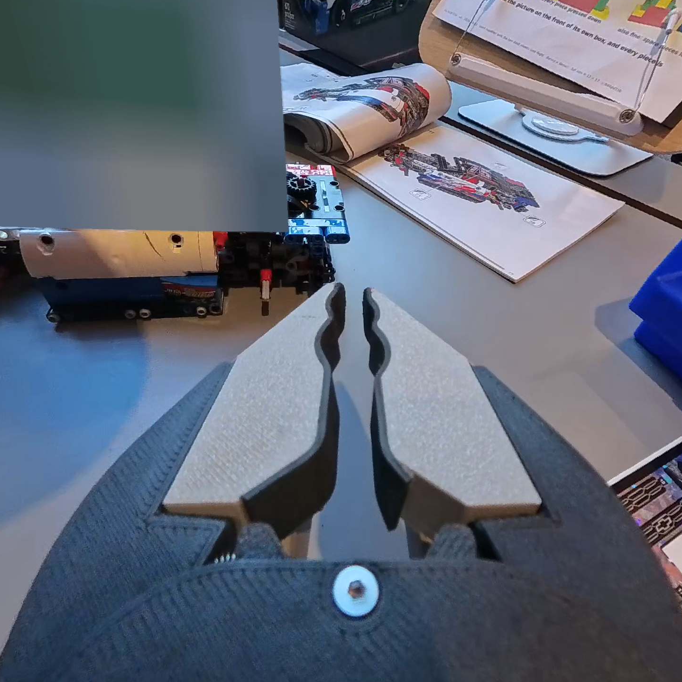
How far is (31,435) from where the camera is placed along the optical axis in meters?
0.187

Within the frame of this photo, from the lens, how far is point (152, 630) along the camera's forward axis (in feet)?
0.159

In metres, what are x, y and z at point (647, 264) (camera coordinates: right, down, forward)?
(0.262, -0.067, 0.312)

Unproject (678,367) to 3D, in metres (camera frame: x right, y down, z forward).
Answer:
(0.207, 0.015, 0.225)

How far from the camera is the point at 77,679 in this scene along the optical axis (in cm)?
4.5

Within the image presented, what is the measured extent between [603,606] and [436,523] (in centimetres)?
2.5

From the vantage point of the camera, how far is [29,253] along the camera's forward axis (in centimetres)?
19.8

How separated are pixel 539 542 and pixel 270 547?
0.136 feet

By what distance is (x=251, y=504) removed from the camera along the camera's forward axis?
6.6cm

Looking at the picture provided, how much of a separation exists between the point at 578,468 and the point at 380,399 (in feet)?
0.132

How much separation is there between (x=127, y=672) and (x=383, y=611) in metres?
0.030

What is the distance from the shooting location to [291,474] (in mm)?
70

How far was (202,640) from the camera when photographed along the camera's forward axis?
0.047m

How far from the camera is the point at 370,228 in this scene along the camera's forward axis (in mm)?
318

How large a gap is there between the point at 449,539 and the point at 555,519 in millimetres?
19

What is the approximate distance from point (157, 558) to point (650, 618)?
2.72 inches

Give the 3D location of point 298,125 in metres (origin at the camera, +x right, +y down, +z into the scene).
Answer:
(-0.043, -0.228, 0.394)

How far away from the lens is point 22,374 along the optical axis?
0.680 feet
